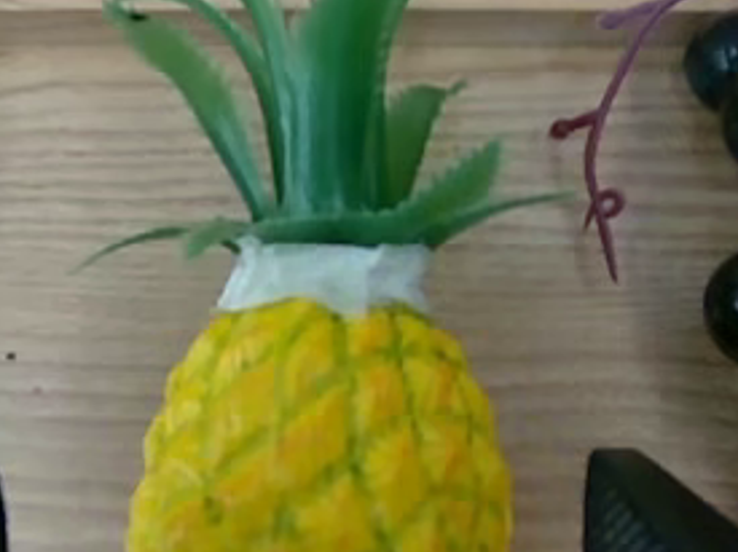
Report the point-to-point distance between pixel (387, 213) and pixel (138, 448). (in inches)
3.1

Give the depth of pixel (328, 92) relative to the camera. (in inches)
6.1

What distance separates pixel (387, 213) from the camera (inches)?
6.0

